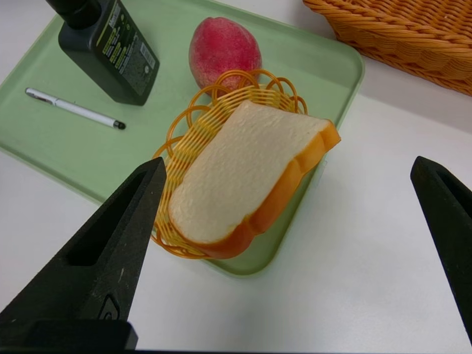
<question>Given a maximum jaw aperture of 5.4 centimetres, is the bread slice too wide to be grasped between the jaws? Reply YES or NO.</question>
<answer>YES</answer>
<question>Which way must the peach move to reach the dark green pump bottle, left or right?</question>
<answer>Left</answer>
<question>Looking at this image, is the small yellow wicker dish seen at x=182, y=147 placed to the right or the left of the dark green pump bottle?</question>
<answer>Right</answer>
